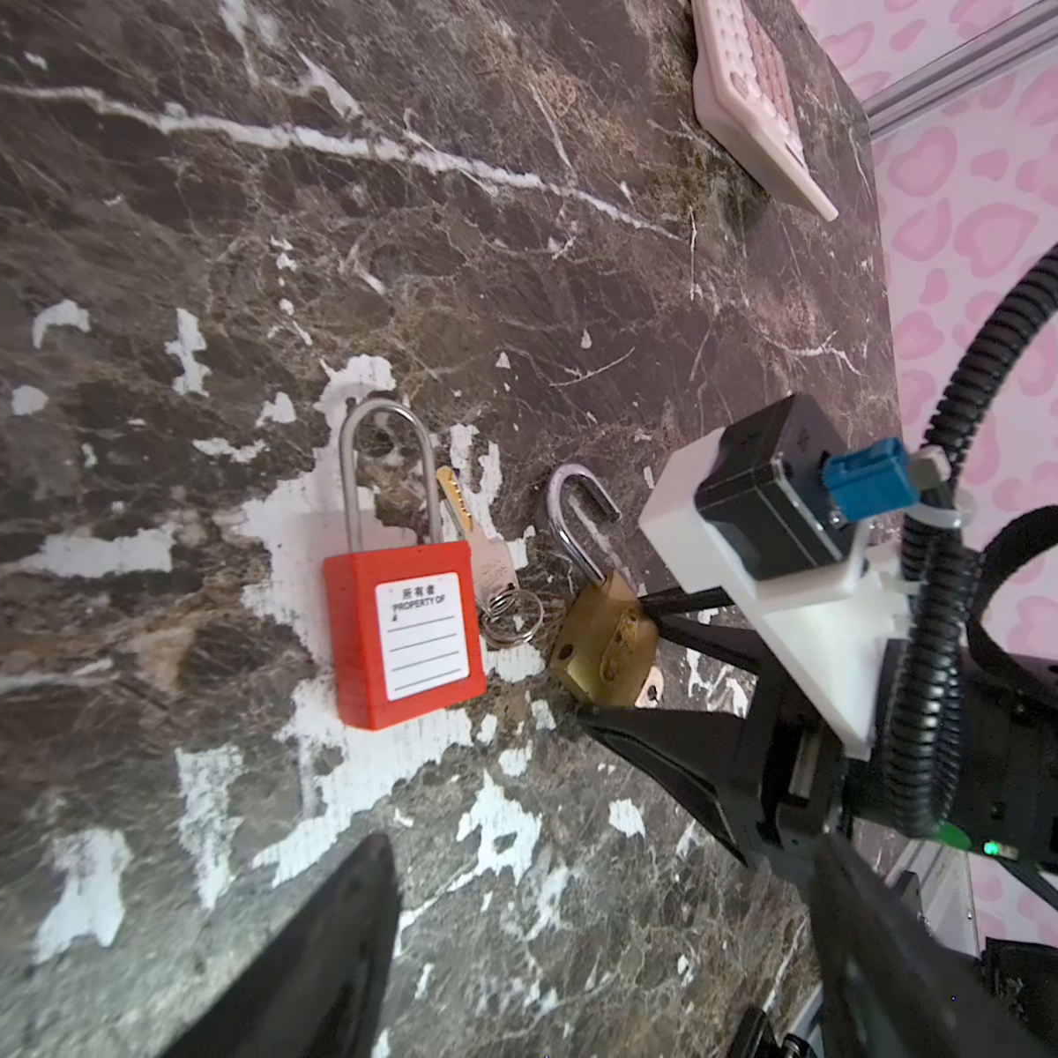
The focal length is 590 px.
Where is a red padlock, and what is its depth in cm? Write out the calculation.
Location: (400, 597)
Edge pixels: (323, 570), (470, 553)
Size in pixels = √((470 − 323)² + (570 − 553)²) = 148 px
Real size ≈ 4.1 cm
Depth = focal length × real size / size in pixels = 590 × 4.1 / 148 = 16.3 cm
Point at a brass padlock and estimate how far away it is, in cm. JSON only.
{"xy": [606, 641], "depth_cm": 23.7}
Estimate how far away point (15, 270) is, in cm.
12.8
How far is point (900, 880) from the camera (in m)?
0.504
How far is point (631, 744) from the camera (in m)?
0.228
